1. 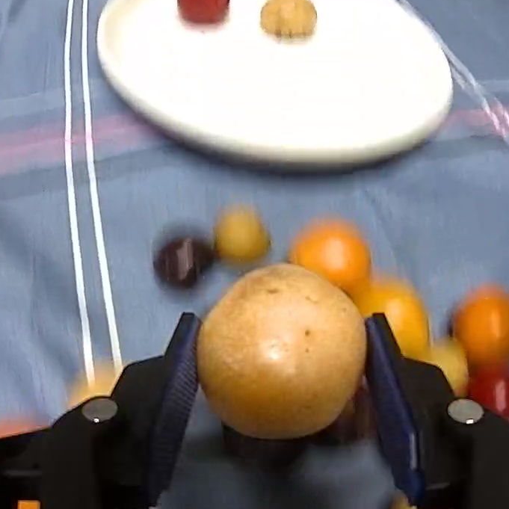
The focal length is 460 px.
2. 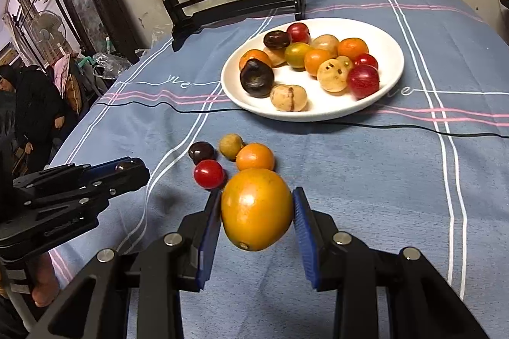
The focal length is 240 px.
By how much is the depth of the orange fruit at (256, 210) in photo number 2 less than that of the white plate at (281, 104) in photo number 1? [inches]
8.0

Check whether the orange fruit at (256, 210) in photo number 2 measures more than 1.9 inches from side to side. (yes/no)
No.

